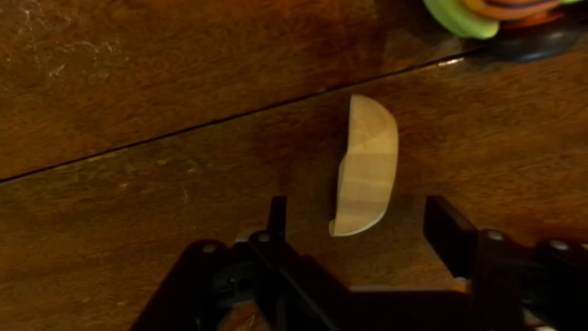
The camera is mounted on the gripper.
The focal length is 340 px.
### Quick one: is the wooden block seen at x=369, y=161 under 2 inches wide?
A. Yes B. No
A.

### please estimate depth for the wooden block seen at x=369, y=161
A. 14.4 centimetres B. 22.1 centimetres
A.

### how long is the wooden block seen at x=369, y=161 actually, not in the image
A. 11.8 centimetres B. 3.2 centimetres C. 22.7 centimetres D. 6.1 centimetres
D.

